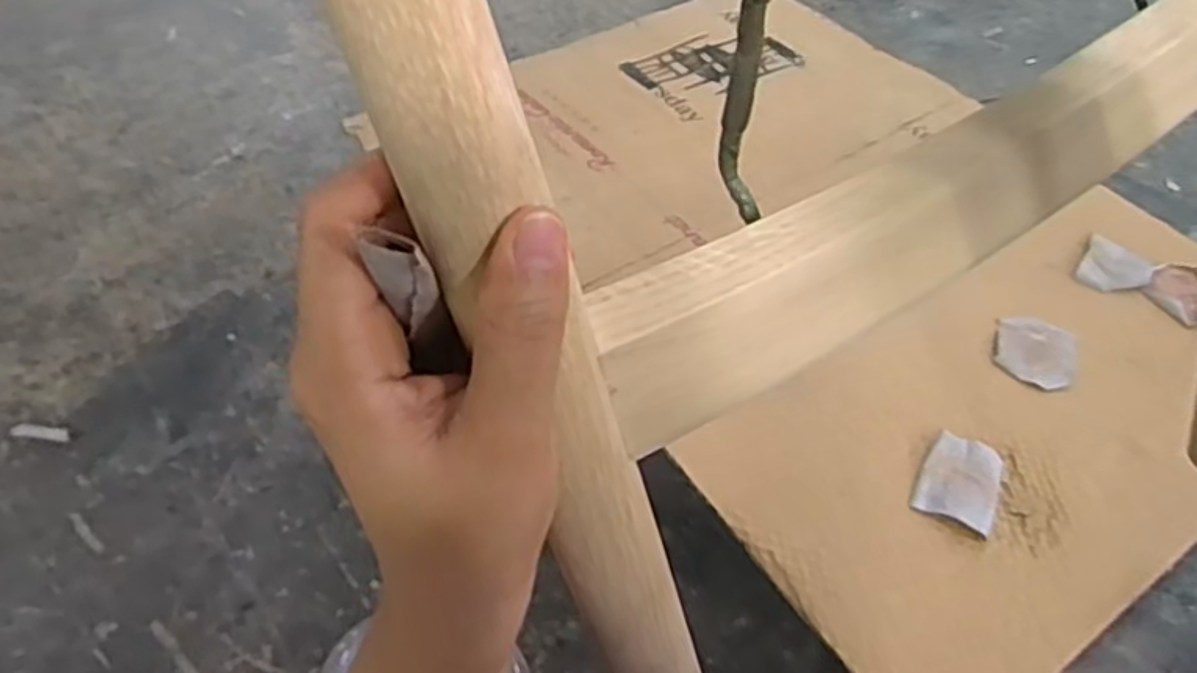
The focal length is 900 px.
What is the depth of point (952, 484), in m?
1.095
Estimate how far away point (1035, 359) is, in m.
1.272
